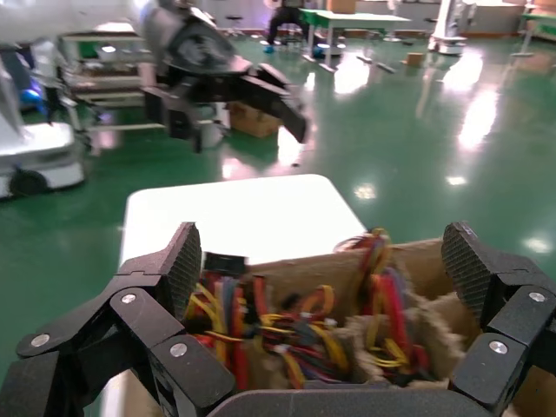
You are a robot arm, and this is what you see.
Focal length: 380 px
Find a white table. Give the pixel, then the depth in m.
[228, 208], 1.0 meters
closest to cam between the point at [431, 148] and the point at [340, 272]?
The point at [340, 272]
